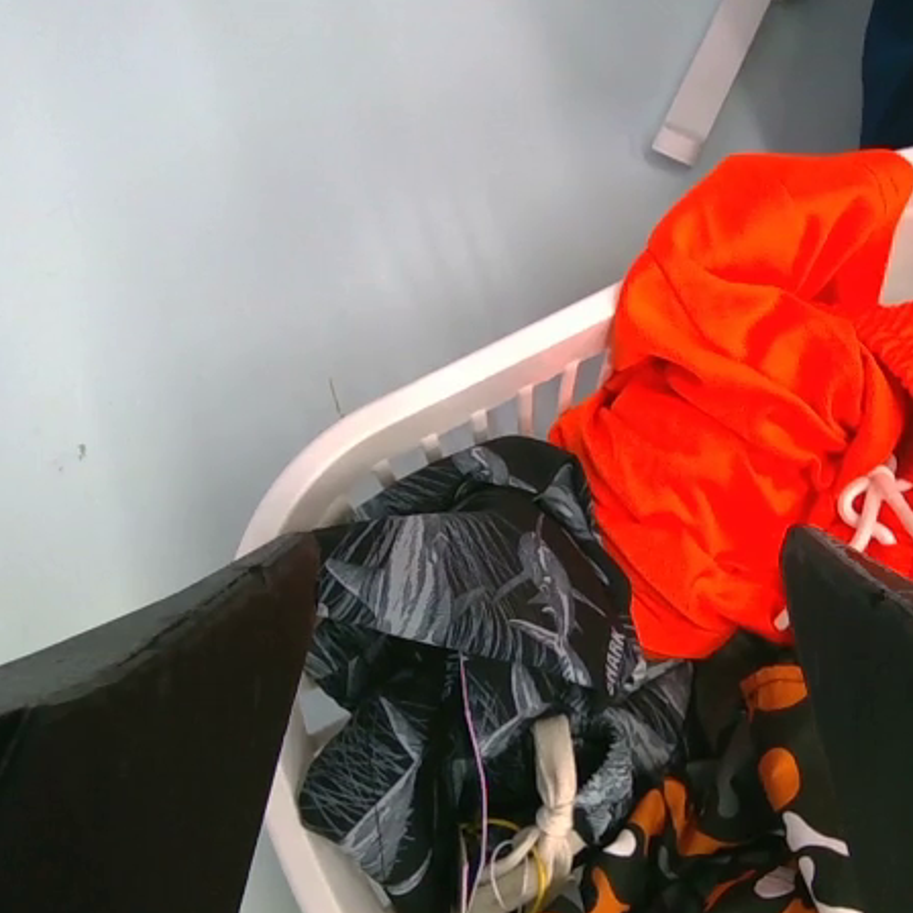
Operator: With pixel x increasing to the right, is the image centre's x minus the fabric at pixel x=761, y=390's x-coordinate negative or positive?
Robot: negative
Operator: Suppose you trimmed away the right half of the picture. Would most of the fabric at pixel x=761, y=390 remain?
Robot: no
